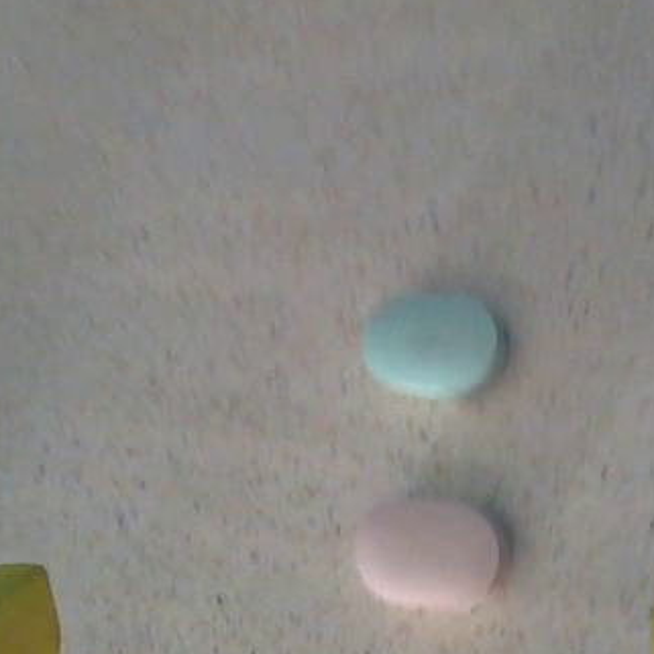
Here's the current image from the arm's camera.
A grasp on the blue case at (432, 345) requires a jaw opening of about 6 cm.
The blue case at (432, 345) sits 32 cm from the camera.
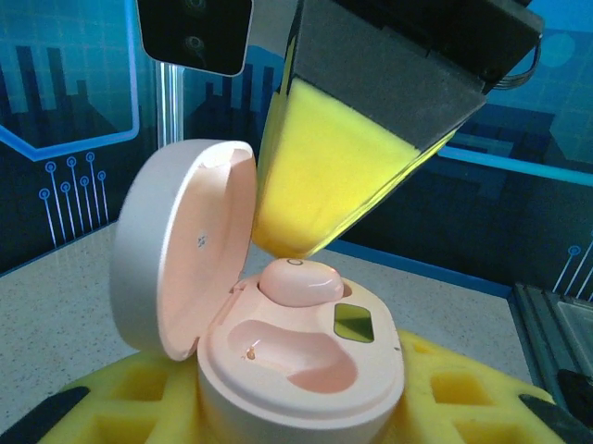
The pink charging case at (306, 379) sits 6 cm from the camera.
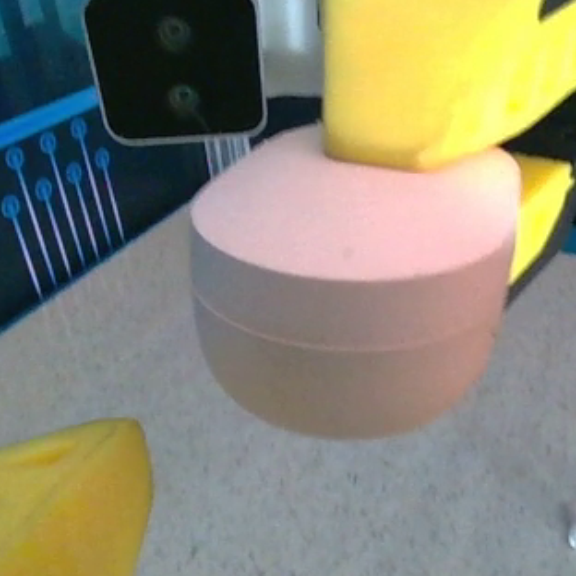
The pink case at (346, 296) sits 7 cm from the camera.
